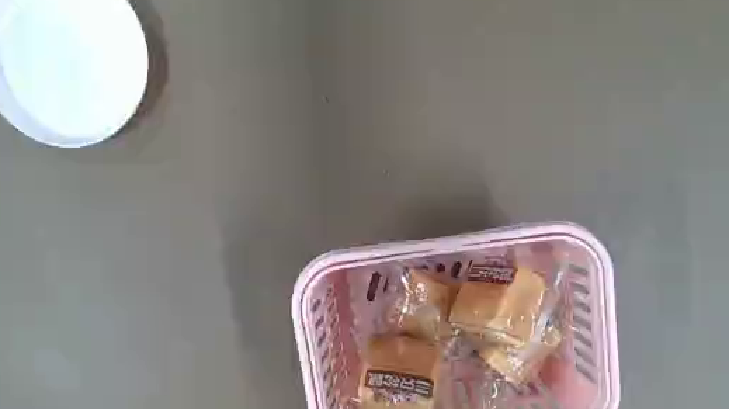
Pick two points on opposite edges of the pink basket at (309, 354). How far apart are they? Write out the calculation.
True size ~ 27.3 cm
Opposite edges: (301, 368), (616, 327)
Size in the image = sqrt((616 - 301)**2 + (368 - 327)**2) = 318 px
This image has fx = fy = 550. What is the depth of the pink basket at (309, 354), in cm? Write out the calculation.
Distance = focal length * true size / size in the image = 550 * 27.3 / 318 = 47.2 cm
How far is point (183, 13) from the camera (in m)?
0.575
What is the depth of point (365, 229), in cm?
60.9
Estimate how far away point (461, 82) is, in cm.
57.6
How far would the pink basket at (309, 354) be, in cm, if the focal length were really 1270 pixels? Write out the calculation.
Distance = focal length * true size / size in the image = 1270 * 27.3 / 318 = 109.0 cm
